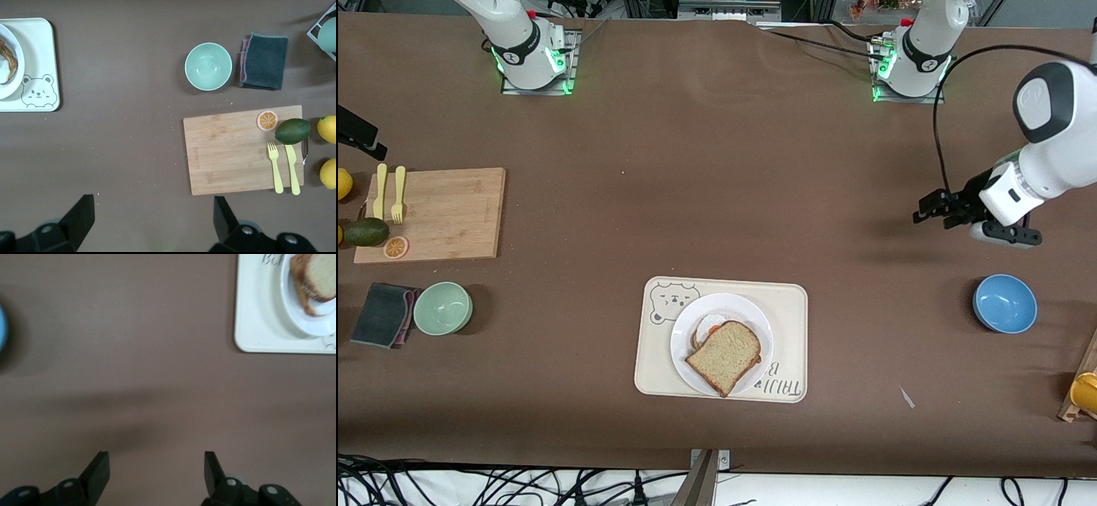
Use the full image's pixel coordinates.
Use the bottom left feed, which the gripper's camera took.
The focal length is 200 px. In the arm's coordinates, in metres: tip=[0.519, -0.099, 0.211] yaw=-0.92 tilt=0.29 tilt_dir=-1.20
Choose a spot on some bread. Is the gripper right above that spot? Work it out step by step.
Bread: at (317, 275)
Where the gripper would land: (131, 398)
Gap right in the picture ≈ 0.353 m
Gap up in the picture ≈ 0.218 m
Picture right, in the arm's axes = (cos(yaw), sin(yaw)) = (cos(-0.92), sin(-0.92)) = (0.606, -0.796)
Picture up, in the arm's axes = (-sin(yaw), cos(yaw)) = (0.796, 0.606)
Move = gap right × picture right + gap up × picture up = 0.353 × (0.606, -0.796) + 0.218 × (0.796, 0.606) = (0.387, -0.149) m
Goal = tip + move = (0.519, -0.099) + (0.387, -0.149) = (0.906, -0.248) m
Length of the move = √(0.387² + (-0.149)²) = 0.415 m
Lined up (within 0.02 m)? 0.415 ≥ 0.02, so no
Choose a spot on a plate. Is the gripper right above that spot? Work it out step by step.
Plate: at (299, 312)
Where the gripper would land: (131, 398)
Gap right in the picture ≈ 0.345 m
Gap up in the picture ≈ 0.156 m
Picture right, in the arm's axes = (cos(yaw), sin(yaw)) = (cos(-0.92), sin(-0.92)) = (0.606, -0.796)
Picture up, in the arm's axes = (-sin(yaw), cos(yaw)) = (0.796, 0.606)
Move = gap right × picture right + gap up × picture up = 0.345 × (0.606, -0.796) + 0.156 × (0.796, 0.606) = (0.333, -0.180) m
Goal = tip + move = (0.519, -0.099) + (0.333, -0.180) = (0.852, -0.279) m
Length of the move = √(0.333² + (-0.180)²) = 0.379 m
Lined up (within 0.02 m)? 0.379 ≥ 0.02, so no
